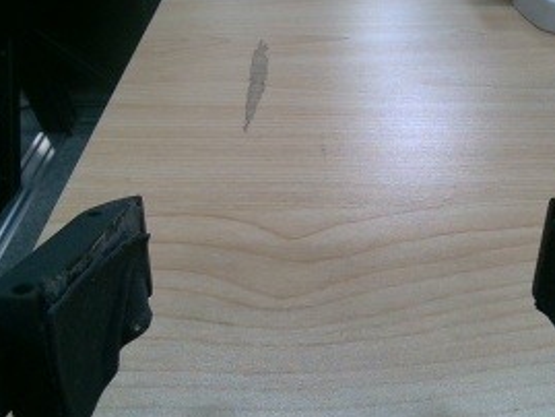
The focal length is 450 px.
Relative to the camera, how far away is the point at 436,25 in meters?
0.276

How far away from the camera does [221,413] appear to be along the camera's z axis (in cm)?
11.4

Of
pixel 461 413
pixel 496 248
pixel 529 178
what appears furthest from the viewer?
pixel 529 178

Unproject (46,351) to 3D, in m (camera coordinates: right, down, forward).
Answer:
(-0.032, 0.020, 0.064)

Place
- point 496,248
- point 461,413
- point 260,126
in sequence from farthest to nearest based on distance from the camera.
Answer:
1. point 260,126
2. point 496,248
3. point 461,413

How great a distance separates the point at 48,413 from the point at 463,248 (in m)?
0.128

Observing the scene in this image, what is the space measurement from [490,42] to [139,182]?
21.7 cm

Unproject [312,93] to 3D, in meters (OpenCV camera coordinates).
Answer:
(0.018, -0.057, 0.222)

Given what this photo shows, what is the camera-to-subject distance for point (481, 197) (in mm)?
167

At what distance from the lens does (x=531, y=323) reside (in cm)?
12.9

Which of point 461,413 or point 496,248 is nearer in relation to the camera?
point 461,413

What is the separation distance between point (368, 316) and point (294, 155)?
0.263 ft

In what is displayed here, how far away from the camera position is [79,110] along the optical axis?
44.96 inches

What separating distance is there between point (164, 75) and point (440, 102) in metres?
0.142

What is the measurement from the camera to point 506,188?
6.69 inches

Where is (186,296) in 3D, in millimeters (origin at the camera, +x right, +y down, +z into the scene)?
(-28, 27, 140)

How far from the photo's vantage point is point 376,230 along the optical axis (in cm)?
15.6

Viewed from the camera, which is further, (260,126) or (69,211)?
(260,126)

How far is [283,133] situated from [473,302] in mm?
106

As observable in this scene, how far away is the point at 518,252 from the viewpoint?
5.81 inches

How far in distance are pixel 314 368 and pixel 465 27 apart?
0.243 m

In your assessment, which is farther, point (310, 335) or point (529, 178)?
point (529, 178)

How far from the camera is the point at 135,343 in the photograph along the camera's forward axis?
0.129 meters
